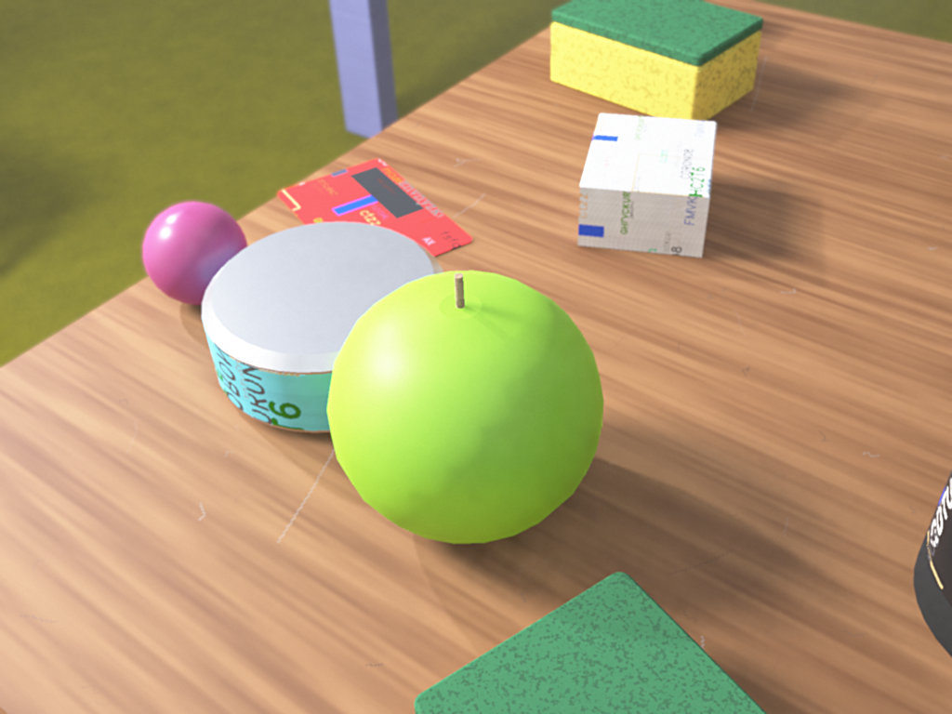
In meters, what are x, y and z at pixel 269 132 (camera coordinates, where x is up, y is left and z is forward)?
(0.474, 0.437, 2.117)

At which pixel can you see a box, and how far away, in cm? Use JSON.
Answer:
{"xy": [647, 185], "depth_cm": 39.9}

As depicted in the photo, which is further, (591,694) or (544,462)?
(544,462)

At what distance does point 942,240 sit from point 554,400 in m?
0.237

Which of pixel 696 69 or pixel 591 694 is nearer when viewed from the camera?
pixel 591 694

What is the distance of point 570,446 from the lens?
26.9 centimetres

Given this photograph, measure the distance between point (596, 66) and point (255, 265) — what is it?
9.36 inches

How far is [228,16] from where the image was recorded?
260.8 cm

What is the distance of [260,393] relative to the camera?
12.98 inches

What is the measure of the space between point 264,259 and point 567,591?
0.529 ft

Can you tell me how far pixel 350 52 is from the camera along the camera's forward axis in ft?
6.463

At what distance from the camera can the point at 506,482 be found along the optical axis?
0.262 meters

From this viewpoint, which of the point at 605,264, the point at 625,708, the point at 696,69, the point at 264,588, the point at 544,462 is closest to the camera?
the point at 625,708

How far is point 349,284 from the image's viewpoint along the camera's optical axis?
346 millimetres

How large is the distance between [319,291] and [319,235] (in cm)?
3.5

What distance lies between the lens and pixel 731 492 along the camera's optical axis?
1.033 feet

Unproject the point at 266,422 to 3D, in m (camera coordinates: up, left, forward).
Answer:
(-0.022, 0.071, 0.339)

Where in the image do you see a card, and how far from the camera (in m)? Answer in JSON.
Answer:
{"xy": [376, 204], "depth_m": 0.449}

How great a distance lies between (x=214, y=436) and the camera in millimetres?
342
